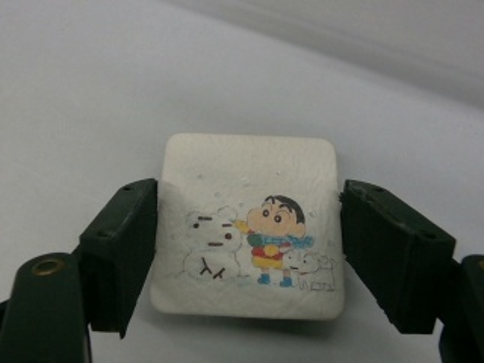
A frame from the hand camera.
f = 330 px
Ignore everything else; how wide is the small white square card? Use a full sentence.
The physical width of the small white square card comes out to 0.051 m.
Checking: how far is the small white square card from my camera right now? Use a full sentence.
Looking through the camera, the small white square card is about 0.090 m away.
